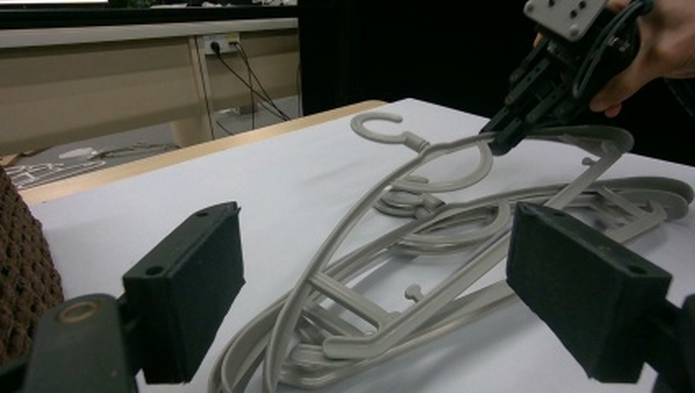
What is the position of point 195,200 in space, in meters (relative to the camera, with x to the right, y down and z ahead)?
(-0.155, 0.005, 0.366)

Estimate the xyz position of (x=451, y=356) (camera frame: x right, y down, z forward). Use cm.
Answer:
(6.4, 9.7, 21.3)

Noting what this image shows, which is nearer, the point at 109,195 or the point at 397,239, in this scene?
the point at 397,239

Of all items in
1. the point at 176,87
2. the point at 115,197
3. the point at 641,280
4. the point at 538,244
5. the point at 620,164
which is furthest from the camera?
the point at 176,87

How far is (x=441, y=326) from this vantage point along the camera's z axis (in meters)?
0.213

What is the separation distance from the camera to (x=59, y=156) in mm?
1957

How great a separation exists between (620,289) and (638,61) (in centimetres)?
29.5

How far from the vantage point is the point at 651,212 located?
30.0 centimetres

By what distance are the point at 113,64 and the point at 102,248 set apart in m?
1.366

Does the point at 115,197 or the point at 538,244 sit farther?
the point at 115,197

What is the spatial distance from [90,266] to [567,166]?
50.6cm

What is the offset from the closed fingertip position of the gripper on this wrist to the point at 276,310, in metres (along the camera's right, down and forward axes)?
(-0.053, 0.063, 0.104)

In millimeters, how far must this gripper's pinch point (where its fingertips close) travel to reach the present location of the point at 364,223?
220

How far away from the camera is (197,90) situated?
1571 millimetres

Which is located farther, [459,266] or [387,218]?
[387,218]

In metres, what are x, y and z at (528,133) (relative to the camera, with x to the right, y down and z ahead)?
(0.163, -0.056, 0.315)

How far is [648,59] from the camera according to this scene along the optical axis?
269 millimetres

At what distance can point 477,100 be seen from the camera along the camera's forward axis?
3.498ft

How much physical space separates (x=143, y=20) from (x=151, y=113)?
36.5 centimetres

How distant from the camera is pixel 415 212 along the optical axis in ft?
1.102

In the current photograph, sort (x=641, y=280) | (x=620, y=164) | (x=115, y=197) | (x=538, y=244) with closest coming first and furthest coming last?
(x=641, y=280), (x=538, y=244), (x=115, y=197), (x=620, y=164)

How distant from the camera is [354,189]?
389mm

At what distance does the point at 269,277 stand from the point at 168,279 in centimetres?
21.2

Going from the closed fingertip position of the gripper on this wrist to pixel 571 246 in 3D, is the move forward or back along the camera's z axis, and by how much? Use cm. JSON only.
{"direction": "back", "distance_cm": 3.6}

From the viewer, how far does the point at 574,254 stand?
0.248 feet

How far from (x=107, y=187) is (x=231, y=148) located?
0.155m

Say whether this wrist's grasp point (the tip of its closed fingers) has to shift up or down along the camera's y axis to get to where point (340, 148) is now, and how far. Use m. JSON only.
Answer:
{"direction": "up", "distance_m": 0.072}
